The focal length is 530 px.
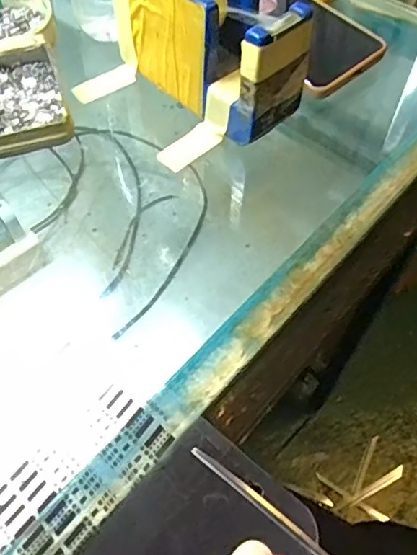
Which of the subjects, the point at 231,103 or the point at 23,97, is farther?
the point at 23,97

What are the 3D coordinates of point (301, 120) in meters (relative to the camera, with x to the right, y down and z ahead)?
(0.104, -0.176, 0.583)

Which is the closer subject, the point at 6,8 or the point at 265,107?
the point at 265,107

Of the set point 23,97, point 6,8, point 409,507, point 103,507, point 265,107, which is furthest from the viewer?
point 409,507

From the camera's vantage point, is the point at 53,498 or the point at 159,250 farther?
the point at 159,250

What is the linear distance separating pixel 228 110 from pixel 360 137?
0.933ft

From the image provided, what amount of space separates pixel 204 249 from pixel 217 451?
0.303 metres

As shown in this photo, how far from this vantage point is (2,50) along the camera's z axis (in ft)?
1.181

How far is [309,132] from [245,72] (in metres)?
0.306

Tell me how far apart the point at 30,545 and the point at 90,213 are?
1.178ft

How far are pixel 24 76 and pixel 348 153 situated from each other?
336 mm

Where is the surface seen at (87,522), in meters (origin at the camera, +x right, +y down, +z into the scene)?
(-0.048, 0.096, 0.211)

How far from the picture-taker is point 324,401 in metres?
1.047

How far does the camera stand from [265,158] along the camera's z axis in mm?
559

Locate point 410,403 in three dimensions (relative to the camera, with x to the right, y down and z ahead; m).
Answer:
(0.396, 0.248, 1.053)

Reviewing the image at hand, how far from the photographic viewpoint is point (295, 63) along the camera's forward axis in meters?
0.304

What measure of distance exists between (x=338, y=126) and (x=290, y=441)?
0.634 meters

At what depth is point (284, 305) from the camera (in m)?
0.280

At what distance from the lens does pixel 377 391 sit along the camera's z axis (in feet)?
3.490

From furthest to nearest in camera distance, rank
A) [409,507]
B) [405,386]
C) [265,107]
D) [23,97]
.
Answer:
[405,386]
[409,507]
[23,97]
[265,107]

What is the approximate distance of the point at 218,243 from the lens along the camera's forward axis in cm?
50.3

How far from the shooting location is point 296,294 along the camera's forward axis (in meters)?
0.283

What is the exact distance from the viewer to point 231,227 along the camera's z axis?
513 millimetres
